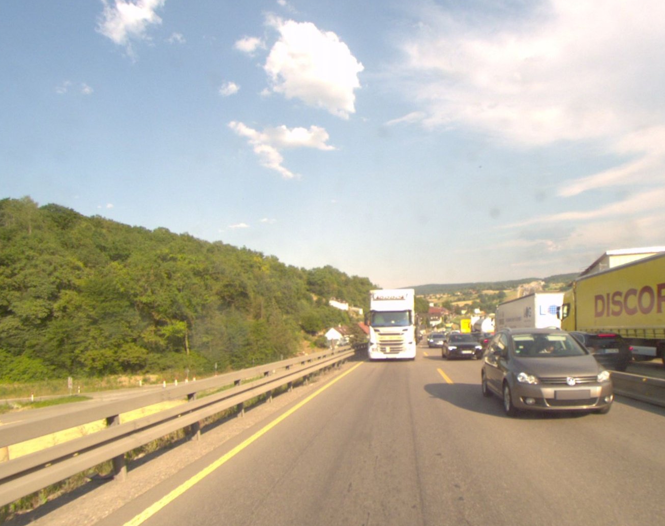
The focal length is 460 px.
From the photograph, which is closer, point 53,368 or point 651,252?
point 651,252

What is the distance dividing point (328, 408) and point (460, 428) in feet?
11.9

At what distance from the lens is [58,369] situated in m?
84.0

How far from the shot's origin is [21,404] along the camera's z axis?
65014 mm

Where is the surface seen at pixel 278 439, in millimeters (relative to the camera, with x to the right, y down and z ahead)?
(-812, 2865, 7300)

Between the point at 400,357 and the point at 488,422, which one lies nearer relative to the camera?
the point at 488,422

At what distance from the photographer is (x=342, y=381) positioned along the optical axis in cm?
1571

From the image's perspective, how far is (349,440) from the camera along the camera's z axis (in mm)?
6985

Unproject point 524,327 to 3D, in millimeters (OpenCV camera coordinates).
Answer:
(13977, 4584, 31305)

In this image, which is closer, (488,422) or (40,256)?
(488,422)

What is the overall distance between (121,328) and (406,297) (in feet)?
235

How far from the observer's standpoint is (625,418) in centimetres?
745

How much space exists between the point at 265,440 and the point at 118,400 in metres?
65.9

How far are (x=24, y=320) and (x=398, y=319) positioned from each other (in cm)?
8110

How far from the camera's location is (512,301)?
3581 cm

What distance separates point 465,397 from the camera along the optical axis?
11.0 meters

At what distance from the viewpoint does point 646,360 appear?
1535 cm

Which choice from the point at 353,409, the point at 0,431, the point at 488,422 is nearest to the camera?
the point at 488,422

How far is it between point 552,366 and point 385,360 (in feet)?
60.7

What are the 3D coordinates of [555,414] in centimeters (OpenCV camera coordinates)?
(433, 288, 805)

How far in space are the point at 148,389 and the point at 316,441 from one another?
247 ft

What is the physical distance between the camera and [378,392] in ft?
40.1

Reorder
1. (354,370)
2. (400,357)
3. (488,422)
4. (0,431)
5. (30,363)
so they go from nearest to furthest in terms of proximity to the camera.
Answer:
1. (488,422)
2. (354,370)
3. (400,357)
4. (0,431)
5. (30,363)
